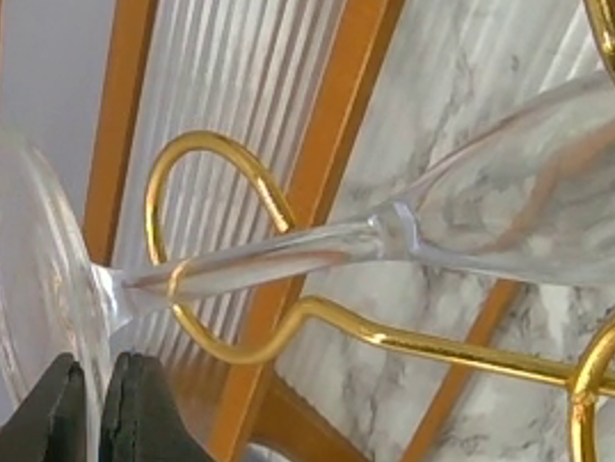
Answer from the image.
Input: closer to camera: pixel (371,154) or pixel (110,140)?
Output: pixel (110,140)
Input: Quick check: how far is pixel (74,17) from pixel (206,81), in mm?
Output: approx. 99 millimeters
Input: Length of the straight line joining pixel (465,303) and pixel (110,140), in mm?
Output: approx. 222 millimeters
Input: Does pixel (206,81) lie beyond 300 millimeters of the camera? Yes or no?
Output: yes
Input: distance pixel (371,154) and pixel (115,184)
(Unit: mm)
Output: approx. 161 millimeters
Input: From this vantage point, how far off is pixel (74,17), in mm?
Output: approx. 567 millimeters
